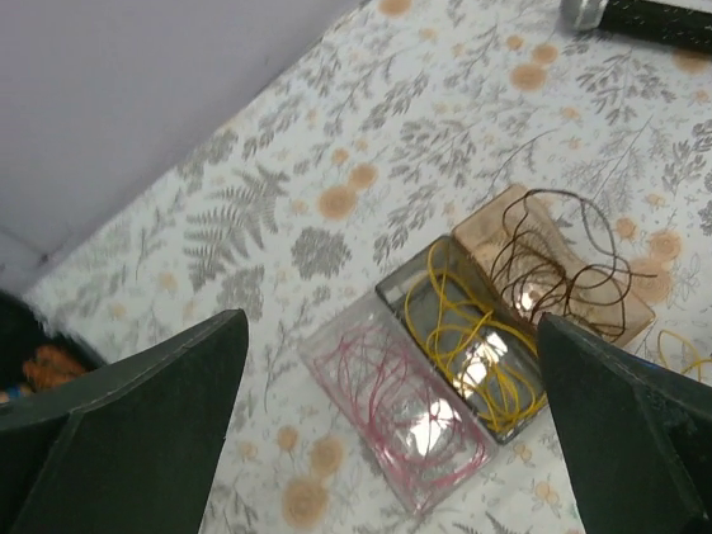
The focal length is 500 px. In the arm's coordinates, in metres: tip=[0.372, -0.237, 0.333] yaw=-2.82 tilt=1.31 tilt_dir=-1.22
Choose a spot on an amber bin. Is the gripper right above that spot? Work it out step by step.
Amber bin: pixel (486, 228)
Going straight down, the gripper lands at: (427, 436)
Offset right in the picture ≈ 0.062 m
Offset up in the picture ≈ 0.195 m
Picture right, in the arm's axes = (cos(yaw), sin(yaw)) = (cos(-2.82), sin(-2.82)) = (-0.949, -0.316)
Picture up, in the arm's axes = (-sin(yaw), cos(yaw)) = (0.316, -0.949)
Move = offset right · picture right + offset up · picture up = 0.062 · (-0.949, -0.316) + 0.195 · (0.316, -0.949) = (0.003, -0.205) m
Goal = tip + move = (0.372, -0.237) + (0.003, -0.205) = (0.375, -0.442) m
Distance to move = √(0.003² + (-0.205)²) = 0.205 m
Lined up (within 0.02 m)? 0.205 ≥ 0.02, so no
